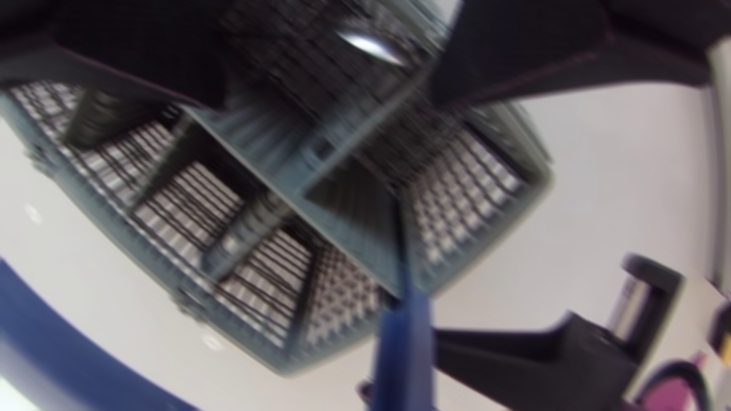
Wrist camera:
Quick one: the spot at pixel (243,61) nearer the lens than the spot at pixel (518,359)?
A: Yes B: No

B

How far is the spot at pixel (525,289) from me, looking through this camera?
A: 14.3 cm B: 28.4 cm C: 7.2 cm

B

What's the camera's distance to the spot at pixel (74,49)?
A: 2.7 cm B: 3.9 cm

B

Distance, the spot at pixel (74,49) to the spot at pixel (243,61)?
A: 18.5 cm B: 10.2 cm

A

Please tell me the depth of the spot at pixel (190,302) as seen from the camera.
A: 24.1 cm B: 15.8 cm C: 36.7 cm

B

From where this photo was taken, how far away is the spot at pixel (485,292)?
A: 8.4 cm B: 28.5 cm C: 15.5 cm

B

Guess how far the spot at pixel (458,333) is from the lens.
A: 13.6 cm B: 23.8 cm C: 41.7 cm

A

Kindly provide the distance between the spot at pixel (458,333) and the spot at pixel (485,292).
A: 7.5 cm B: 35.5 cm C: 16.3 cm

C

